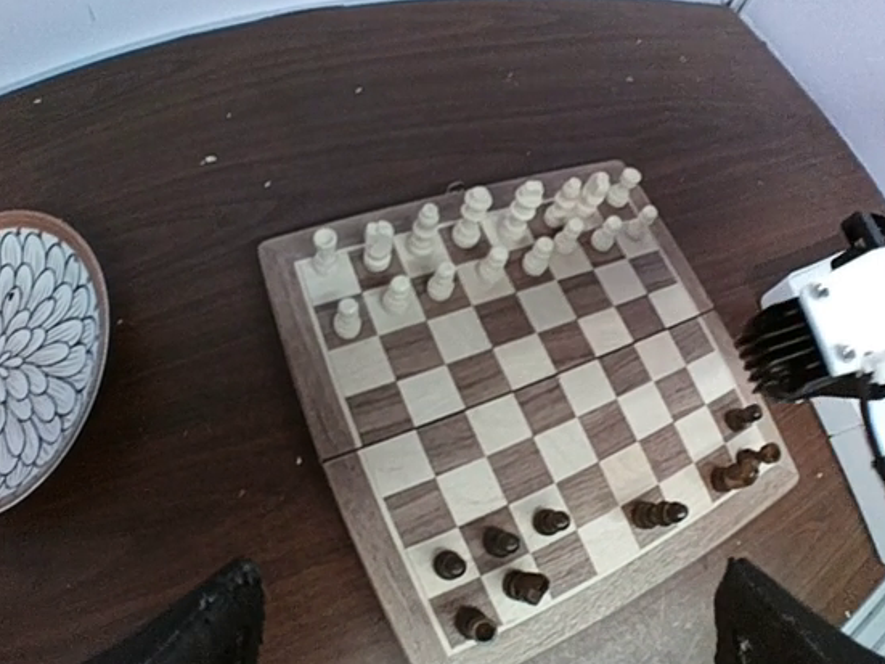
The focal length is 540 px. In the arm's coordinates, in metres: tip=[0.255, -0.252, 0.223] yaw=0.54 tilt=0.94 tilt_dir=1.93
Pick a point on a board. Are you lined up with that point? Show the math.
Board: at (513, 413)
Going straight down, the gripper lands at: (406, 585)
Offset right in the image ≈ 0.057 m
Offset up in the image ≈ 0.099 m
Image right, in the arm's axes = (cos(yaw), sin(yaw)) = (cos(0.54), sin(0.54)) = (0.858, 0.514)
Image up, in the arm's axes = (-sin(yaw), cos(yaw)) = (-0.514, 0.858)
Move = offset right · image right + offset up · image up = 0.057 · (0.858, 0.514) + 0.099 · (-0.514, 0.858) = (-0.002, 0.114) m
Target = tip + move = (0.255, -0.252) + (-0.002, 0.114) = (0.253, -0.138) m
Length of the move = √((-0.002)² + 0.114²) = 0.114 m
Lined up (within 0.02 m)? 0.114 ≥ 0.02, so no
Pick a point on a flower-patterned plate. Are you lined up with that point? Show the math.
Flower-patterned plate: at (23, 357)
Going straight down, the gripper lands at: (406, 585)
Offset right in the image ≈ -0.261 m
Offset up in the image ≈ 0.099 m
Image right, in the arm's axes = (cos(yaw), sin(yaw)) = (cos(0.54), sin(0.54)) = (0.858, 0.514)
Image up, in the arm's axes = (-sin(yaw), cos(yaw)) = (-0.514, 0.858)
Move = offset right · image right + offset up · image up = -0.261 · (0.858, 0.514) + 0.099 · (-0.514, 0.858) = (-0.275, -0.049) m
Target = tip + move = (0.255, -0.252) + (-0.275, -0.049) = (-0.020, -0.301) m
Length of the move = √((-0.275)² + (-0.049)²) = 0.279 m
Lined up (within 0.02 m)? 0.279 ≥ 0.02, so no
